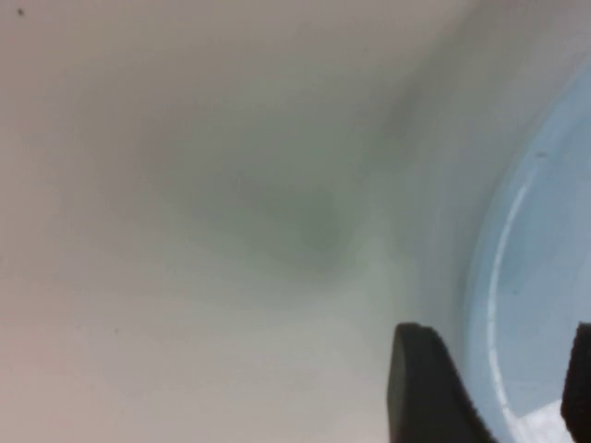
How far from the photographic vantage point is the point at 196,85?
129 millimetres

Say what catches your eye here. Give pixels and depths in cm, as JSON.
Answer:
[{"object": "plate", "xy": [535, 278], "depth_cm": 14.1}]

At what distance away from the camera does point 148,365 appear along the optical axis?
0.142m

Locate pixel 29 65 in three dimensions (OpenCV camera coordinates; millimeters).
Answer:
(-61, -36, 128)

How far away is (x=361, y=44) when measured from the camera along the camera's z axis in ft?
0.423

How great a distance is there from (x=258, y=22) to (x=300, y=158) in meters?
0.032

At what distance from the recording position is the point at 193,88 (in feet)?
0.424

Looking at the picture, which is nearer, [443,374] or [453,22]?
[443,374]

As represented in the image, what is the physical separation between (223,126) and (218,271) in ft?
0.116

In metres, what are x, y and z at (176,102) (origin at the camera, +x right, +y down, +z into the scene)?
(-0.028, -0.029, 0.130)

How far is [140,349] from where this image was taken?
142 mm

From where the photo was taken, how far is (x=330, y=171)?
0.135m

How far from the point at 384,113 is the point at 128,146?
6.0cm

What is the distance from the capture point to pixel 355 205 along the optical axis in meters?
0.137

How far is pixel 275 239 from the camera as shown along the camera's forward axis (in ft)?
0.451

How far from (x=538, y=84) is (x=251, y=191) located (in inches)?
2.83

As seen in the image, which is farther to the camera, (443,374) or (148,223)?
(148,223)
